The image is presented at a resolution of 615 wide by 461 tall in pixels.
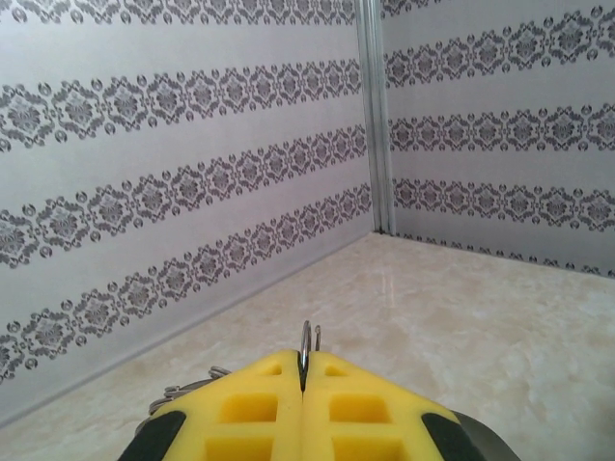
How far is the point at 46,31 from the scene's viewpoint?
445 millimetres

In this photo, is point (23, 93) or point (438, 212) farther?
point (438, 212)

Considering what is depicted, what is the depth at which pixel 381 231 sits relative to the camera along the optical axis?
36.41 inches

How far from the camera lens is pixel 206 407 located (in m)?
0.066

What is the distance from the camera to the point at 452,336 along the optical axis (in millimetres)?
482

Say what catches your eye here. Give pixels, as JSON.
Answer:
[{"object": "keyring", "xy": [305, 338]}]

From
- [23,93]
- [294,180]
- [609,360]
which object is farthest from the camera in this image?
[294,180]

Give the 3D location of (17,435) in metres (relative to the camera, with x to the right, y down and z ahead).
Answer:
(-0.327, 0.232, 0.417)

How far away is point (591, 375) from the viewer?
1.282ft

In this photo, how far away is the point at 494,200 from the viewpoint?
2.405 feet

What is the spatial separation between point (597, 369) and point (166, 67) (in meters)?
0.653

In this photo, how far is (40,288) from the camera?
47.1 cm

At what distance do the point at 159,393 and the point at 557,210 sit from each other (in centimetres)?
68.6

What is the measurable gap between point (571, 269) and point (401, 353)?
0.417 metres

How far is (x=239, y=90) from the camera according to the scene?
63.1 cm

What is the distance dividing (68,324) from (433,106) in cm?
73.2

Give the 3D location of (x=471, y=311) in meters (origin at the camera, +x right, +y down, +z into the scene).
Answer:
(0.227, 0.113, 0.525)

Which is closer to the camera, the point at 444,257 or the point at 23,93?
the point at 23,93
